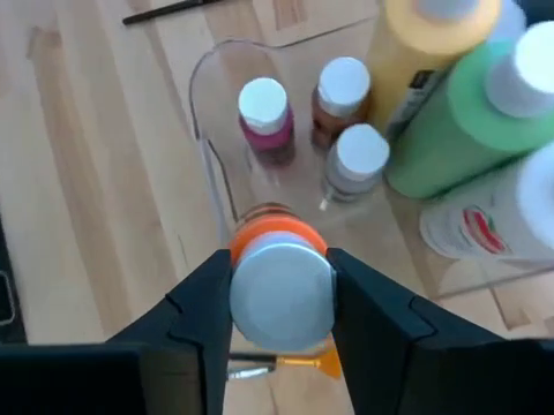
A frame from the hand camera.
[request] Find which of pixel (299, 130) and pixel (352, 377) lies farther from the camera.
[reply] Pixel (299, 130).
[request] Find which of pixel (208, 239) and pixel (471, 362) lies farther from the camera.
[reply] Pixel (208, 239).
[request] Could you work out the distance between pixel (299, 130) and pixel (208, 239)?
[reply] Around 4.5 inches.
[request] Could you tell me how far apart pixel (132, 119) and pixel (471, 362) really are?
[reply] Around 12.7 inches.
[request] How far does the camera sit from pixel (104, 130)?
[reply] Around 12.6 inches.
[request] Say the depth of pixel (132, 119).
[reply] Around 12.6 inches.
